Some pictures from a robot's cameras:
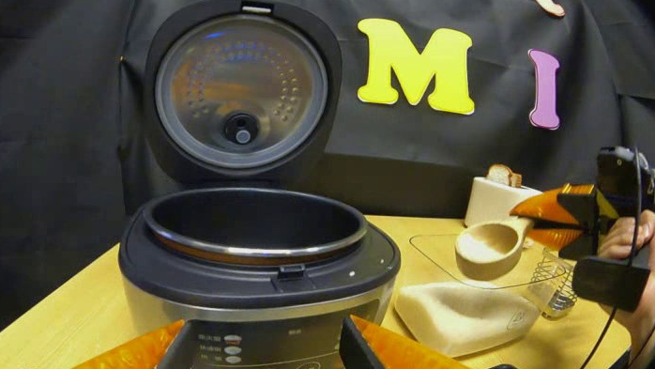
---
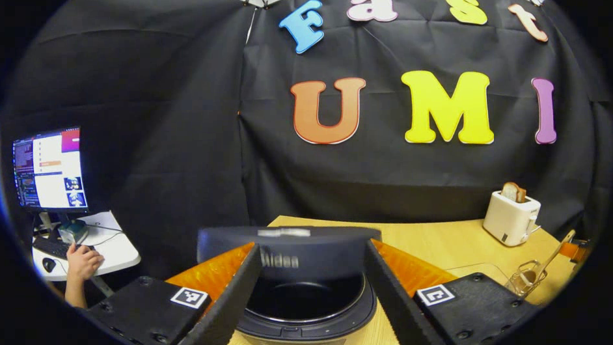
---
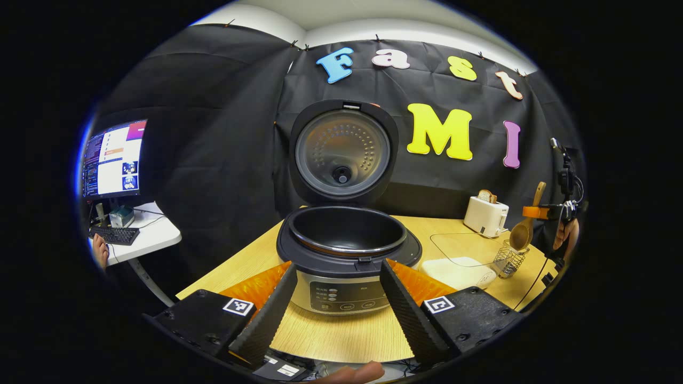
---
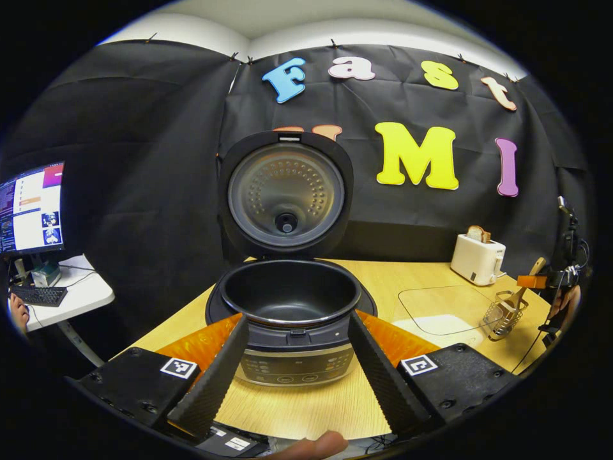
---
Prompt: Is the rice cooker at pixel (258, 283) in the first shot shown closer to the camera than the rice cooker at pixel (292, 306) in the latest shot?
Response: Yes.

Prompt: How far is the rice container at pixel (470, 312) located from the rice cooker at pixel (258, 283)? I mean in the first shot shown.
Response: 26.0cm.

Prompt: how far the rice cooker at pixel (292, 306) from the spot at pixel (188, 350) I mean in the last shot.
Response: 27.1cm.

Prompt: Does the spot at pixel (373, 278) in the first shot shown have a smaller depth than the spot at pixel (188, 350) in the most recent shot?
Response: No.

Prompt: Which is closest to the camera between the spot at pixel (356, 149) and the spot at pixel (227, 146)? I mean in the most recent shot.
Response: The spot at pixel (356, 149).

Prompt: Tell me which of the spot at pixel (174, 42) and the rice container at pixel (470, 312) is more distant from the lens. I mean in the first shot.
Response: The rice container at pixel (470, 312).

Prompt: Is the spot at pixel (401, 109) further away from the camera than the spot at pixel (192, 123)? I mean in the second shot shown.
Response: No.

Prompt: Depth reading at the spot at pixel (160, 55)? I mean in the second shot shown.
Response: 58.0cm.

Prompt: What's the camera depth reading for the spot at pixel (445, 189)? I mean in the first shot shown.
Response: 77.8cm.

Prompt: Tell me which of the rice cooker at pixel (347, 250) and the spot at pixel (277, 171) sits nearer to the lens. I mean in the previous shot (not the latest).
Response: The rice cooker at pixel (347, 250).

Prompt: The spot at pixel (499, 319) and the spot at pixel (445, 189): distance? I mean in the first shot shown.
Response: 55.4cm.

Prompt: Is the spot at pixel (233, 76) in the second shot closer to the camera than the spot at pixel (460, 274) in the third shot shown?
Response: No.

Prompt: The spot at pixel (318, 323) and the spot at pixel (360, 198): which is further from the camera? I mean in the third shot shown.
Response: The spot at pixel (360, 198).

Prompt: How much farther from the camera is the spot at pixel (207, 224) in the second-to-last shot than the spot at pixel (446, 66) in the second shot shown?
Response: 14.6cm.

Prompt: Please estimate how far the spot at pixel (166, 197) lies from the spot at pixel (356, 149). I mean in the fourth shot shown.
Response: 77.6cm.

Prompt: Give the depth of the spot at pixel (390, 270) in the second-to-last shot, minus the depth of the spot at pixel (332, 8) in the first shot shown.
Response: -57.5cm.

